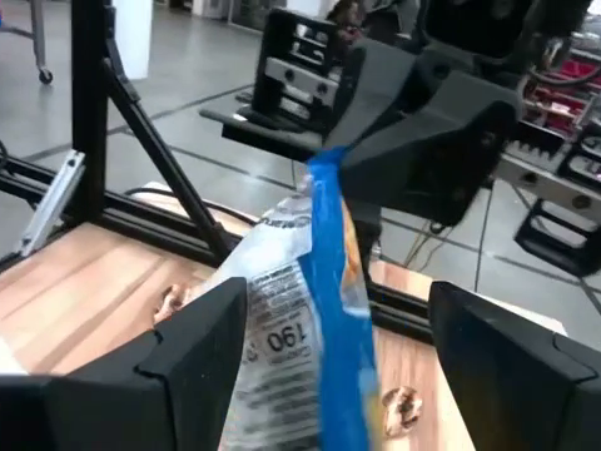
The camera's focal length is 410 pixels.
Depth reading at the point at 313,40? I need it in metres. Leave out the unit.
0.207

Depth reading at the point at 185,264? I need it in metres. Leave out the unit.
0.581

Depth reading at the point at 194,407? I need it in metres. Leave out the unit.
0.069

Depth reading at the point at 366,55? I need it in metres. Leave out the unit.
0.168

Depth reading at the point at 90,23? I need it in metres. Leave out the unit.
0.479

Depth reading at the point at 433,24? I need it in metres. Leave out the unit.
0.185

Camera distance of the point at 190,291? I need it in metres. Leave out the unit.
0.526

